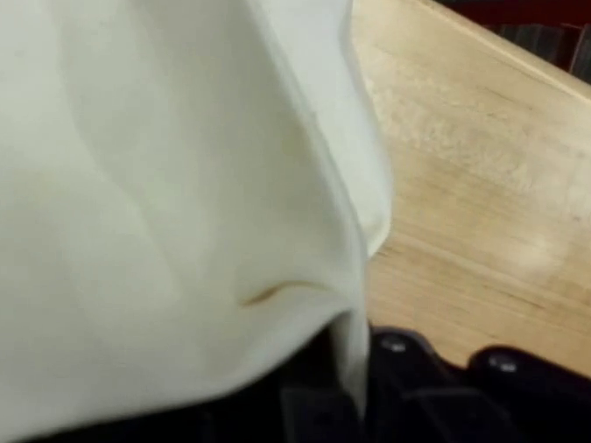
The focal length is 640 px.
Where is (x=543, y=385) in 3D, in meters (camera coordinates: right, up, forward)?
(0.043, -0.029, 0.120)

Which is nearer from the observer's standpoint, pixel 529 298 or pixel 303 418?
pixel 303 418

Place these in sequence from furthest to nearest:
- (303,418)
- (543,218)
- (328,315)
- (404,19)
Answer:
(543,218) > (404,19) > (328,315) > (303,418)

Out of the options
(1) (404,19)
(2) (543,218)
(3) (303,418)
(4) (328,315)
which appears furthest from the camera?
(2) (543,218)

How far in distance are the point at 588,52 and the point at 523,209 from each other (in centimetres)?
125.8

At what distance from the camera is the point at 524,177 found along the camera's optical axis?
0.974ft

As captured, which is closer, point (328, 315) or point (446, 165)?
point (328, 315)

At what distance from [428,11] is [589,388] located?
17.8 cm

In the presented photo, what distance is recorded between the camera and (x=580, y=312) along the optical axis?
1.081 feet

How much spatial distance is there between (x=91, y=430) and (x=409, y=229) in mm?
208

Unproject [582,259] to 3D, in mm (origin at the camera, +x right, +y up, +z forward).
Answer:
(131, -18, 321)

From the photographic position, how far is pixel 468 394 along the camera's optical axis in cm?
10.7

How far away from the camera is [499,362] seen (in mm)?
125

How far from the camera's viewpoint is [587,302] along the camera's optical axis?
32.9 cm

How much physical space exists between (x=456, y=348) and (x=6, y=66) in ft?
0.750

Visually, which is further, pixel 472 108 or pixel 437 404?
pixel 472 108

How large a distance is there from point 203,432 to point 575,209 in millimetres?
247

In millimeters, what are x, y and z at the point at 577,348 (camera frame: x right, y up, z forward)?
(135, -62, 335)

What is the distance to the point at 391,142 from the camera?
270mm

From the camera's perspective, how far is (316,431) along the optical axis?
0.306 ft

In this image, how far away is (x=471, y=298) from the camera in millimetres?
305

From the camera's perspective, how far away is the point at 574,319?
0.329 metres

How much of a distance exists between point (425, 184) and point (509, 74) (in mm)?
55
